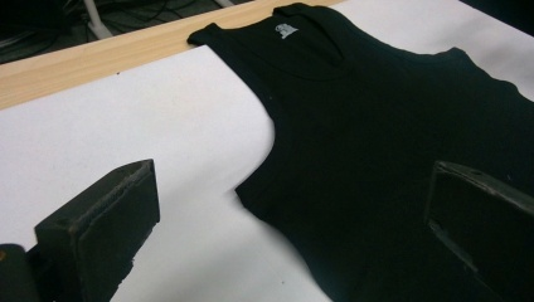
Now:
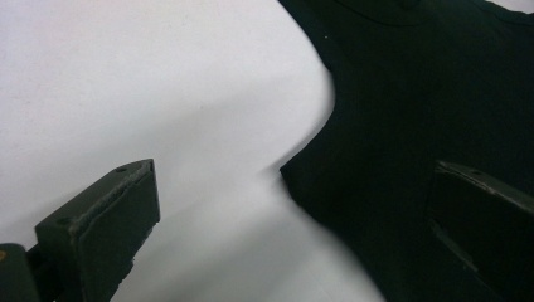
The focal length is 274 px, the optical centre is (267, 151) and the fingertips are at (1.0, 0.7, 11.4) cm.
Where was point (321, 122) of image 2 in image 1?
[263, 158]
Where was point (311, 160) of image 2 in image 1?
[256, 183]
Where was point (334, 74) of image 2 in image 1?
[275, 124]
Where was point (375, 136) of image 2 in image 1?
[302, 162]
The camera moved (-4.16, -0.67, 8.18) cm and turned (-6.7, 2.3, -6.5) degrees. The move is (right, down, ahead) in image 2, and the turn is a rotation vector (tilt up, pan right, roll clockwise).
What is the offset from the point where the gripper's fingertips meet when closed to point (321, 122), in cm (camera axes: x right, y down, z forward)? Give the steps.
Same point in image 1: (263, 158)
Lens distortion: small
With the camera's turn undone = (263, 158) rotated by (6.7, -2.3, 6.5) degrees = (253, 125)
Shift in x = 253 − 321 = -68 px
Pixels from centre = 253 − 267 = -14 px
Depth = (focal length × move right − pixels from centre × move ahead) ÷ shift = (274 × (-4.16) − (-14) × 8.18) ÷ (-68) = (-1139.84 − (-114.52)) ÷ (-68) = -1025.32 ÷ (-68) = 15.1 cm
Right of the camera = (x − centre x) × depth ÷ focal length = (321 − 267) × 15.1 ÷ 274 = 3.0 cm
Down from the camera = (y − centre y) × depth ÷ focal length = (122 − 151) × 15.1 ÷ 274 = -1.6 cm
From the fingertips = (right, down, depth) − fingertips = (3.0, -1.6, 15.1) − (1.0, 0.7, 11.4) = (2.0, -2.3, 3.7) cm
Between the fingers? no
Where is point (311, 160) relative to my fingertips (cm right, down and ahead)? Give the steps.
Same point in image 1: (256, 183)
Lens distortion: small
With the camera's turn undone = (256, 183) rotated by (6.7, -2.3, 6.5) degrees = (243, 149)
Shift in x = 243 − 311 = -68 px
Pixels from centre = 243 − 267 = -24 px
Depth = (focal length × move right − pixels from centre × move ahead) ÷ shift = (274 × (-4.16) − (-24) × 8.18) ÷ (-68) = (-1139.84 − (-196.32)) ÷ (-68) = -943.52 ÷ (-68) = 13.9 cm
Right of the camera = (x − centre x) × depth ÷ focal length = (311 − 267) × 13.9 ÷ 274 = 2.2 cm
Down from the camera = (y − centre y) × depth ÷ focal length = (160 − 151) × 13.9 ÷ 274 = 0.5 cm
From the fingertips = (right, down, depth) − fingertips = (2.2, 0.5, 13.9) − (1.0, 0.7, 11.4) = (1.2, -0.2, 2.5) cm
Between the fingers? no
